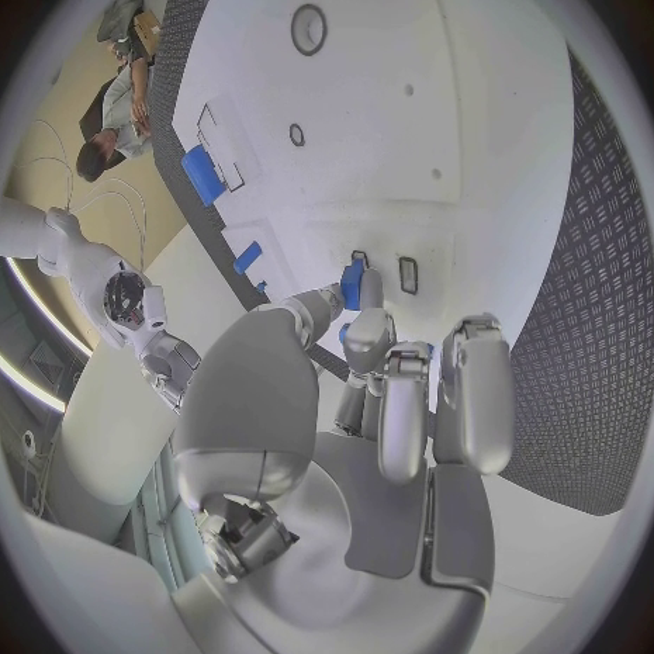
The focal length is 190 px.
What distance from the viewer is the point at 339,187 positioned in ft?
0.345

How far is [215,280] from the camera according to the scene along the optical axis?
1.300 m

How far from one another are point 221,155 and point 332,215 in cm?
12.3

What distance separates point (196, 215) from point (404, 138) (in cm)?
48.9

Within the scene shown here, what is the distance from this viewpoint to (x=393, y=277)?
4.94 inches

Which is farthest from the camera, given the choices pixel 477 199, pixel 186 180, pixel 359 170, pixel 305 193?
pixel 186 180

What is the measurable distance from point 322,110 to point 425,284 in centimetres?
10.1

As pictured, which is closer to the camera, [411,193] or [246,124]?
[411,193]

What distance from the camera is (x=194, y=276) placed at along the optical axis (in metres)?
1.179

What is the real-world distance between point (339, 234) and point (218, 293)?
4.873 ft

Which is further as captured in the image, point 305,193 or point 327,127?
point 305,193

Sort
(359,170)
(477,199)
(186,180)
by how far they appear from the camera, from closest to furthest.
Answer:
(477,199)
(359,170)
(186,180)

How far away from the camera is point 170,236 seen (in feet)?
3.342

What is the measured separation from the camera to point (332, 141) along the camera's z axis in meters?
0.086

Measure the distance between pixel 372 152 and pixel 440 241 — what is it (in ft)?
0.168

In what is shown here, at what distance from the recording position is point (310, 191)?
12.3 cm

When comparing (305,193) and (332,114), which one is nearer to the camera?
(332,114)

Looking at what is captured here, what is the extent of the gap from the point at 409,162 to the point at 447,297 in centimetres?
7.0

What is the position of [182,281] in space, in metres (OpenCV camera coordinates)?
(-1.034, -0.256, 1.121)

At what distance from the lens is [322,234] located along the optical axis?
0.148 m

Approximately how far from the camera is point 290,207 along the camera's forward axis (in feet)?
0.497

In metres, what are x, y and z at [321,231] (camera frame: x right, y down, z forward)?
(-0.005, -0.061, 0.146)

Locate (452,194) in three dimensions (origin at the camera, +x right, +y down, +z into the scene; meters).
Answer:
(0.057, -0.048, 0.068)
